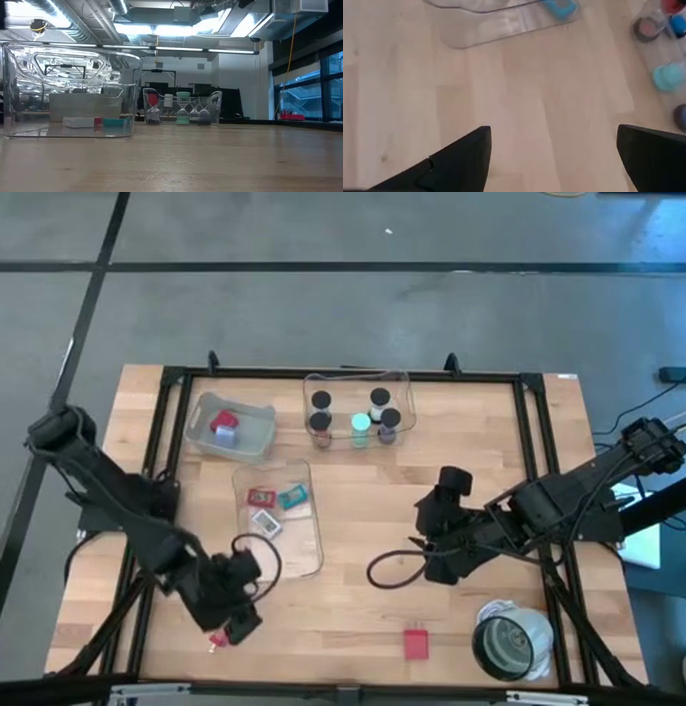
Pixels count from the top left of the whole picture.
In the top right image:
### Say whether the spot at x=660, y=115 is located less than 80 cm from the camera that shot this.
Yes

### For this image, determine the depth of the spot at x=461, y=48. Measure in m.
About 0.372 m

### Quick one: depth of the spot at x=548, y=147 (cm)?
About 34.0 cm

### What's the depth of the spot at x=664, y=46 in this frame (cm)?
About 40.6 cm

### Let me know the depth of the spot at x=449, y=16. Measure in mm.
About 386 mm

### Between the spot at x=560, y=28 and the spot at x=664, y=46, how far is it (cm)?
About 18.0 cm

